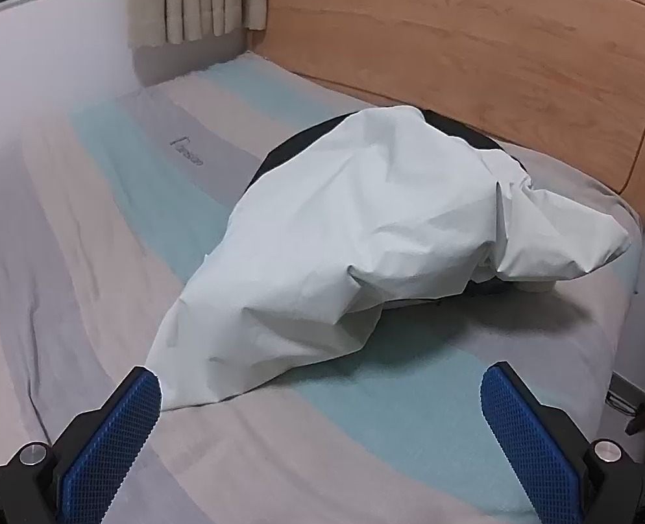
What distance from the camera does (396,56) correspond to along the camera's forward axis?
829mm

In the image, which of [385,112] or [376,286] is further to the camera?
[385,112]

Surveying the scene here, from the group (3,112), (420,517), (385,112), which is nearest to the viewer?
(420,517)

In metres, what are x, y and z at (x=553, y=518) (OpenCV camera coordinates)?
(0.050, 0.056, 0.064)

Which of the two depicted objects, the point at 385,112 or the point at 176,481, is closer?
the point at 176,481

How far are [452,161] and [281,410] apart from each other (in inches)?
9.88

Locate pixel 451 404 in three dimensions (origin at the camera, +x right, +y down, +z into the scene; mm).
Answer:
(116, 128, 333)

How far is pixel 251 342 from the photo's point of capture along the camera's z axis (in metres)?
0.305

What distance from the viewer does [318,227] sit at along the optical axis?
0.309 m

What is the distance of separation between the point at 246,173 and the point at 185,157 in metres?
0.153

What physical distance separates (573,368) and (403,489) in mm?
227

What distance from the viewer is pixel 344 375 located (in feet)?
1.182

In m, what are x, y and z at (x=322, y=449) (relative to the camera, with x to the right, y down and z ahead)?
(0.000, 0.154, 0.307)

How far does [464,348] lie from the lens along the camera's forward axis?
37.7 cm

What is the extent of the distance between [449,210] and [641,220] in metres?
0.617

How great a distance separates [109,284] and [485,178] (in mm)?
456

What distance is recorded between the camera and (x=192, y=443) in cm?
30.6

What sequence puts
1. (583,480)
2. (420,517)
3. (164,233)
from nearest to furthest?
(583,480) < (420,517) < (164,233)

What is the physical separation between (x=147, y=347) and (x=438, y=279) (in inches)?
12.22

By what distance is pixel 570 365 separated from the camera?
14.15 inches

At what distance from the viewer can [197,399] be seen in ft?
1.099

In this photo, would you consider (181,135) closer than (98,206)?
No

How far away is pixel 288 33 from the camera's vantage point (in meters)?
1.013
